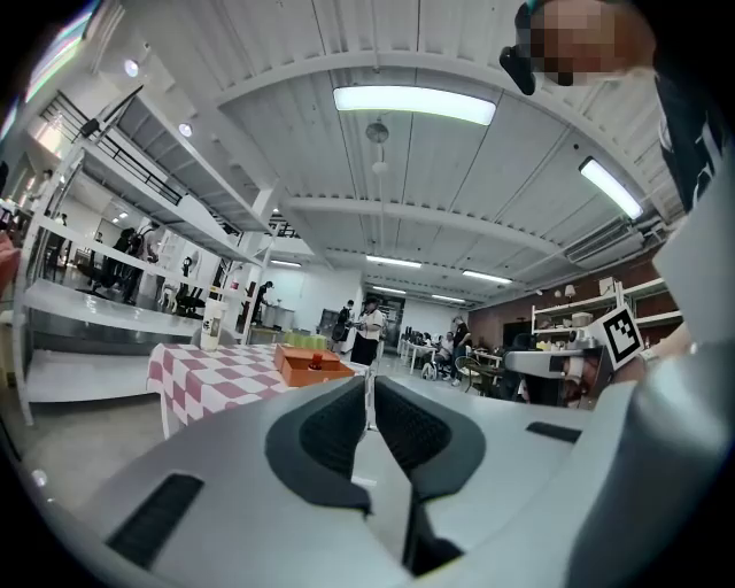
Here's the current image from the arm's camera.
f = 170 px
Operator: camera to the box at (307, 373) distance pls
Options: 0.29 metres | 0.89 metres | 0.51 metres
Robot: 0.51 metres
Operator: Work out how much farther the point at (453, 265) lies from the camera than the point at (419, 233) does.
Options: 1.05 metres | 0.67 metres | 0.43 metres
Robot: 1.05 metres
Operator: Could you work out the distance between the box at (307, 373) and the point at (505, 246)?
Options: 1.39 metres | 3.90 metres | 1.96 metres | 2.77 metres
Robot: 3.90 metres
Operator: Compute the depth of the point at (430, 152) in camera coordinates.
Options: 0.96 metres | 1.55 metres
Robot: 1.55 metres
